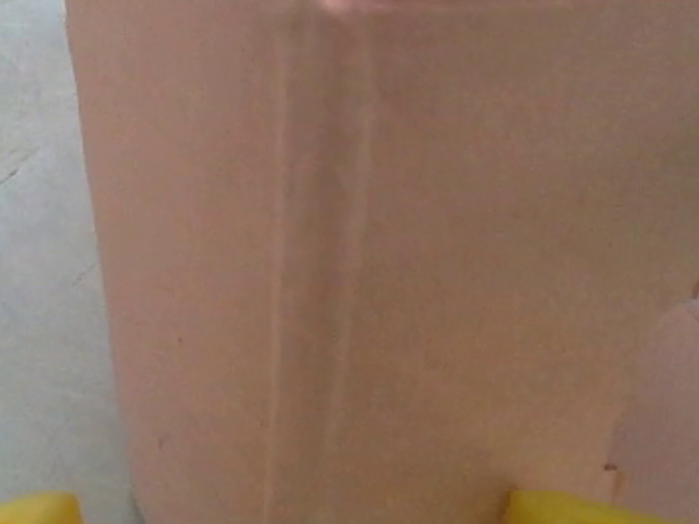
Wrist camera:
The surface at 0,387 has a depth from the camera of 5.2 in.
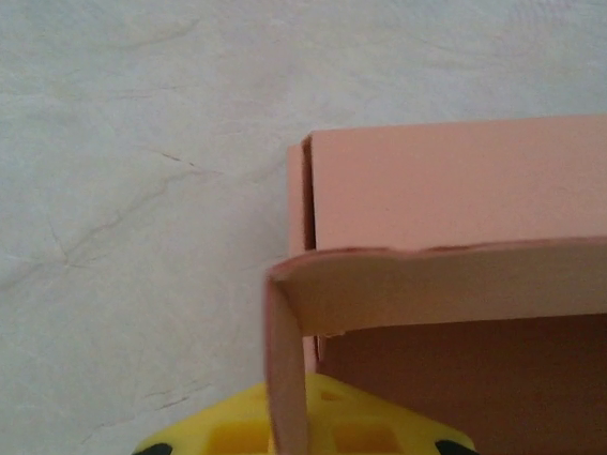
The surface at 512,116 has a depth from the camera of 9.9 in.
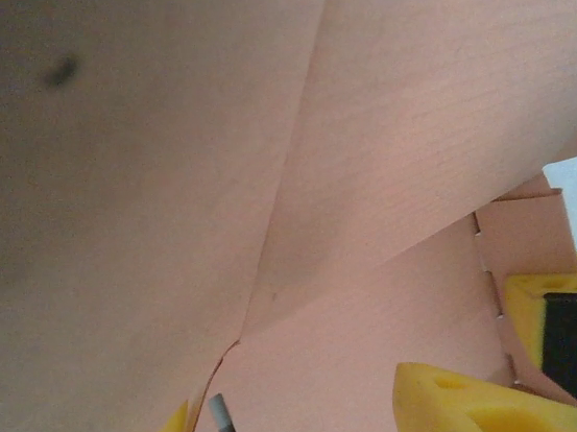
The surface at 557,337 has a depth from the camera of 6.0 in.
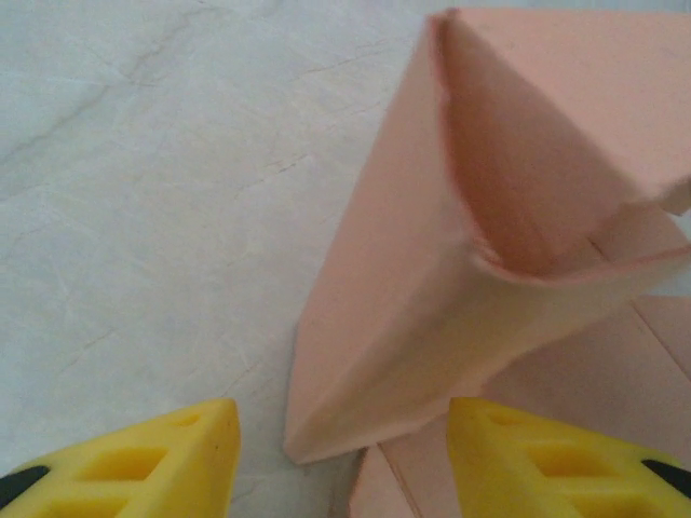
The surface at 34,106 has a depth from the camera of 5.9 in.
